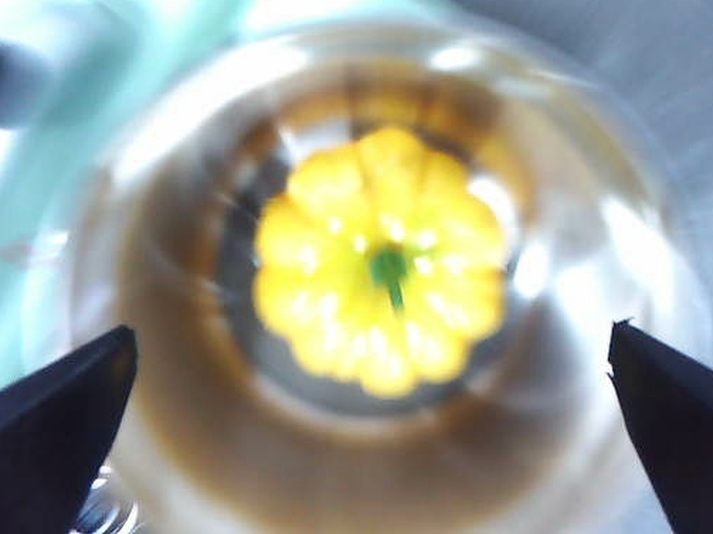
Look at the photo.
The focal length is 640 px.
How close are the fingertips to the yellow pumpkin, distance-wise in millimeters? My estimate: 66 mm.
